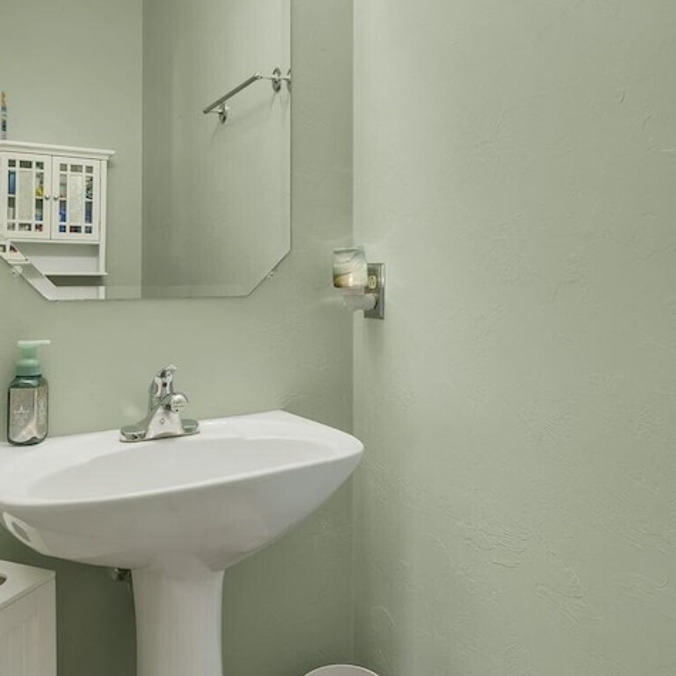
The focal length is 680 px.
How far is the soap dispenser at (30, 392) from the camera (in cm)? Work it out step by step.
Endpoints: (28, 340), (27, 446)
Real size: about 18.6 cm
Apparent size = sqrt((28 - 27)^2 + (446 - 340)^2) = 106 px
Distance = focal length * real size / apparent size = 680 * 18.6 / 106 = 119.3 cm
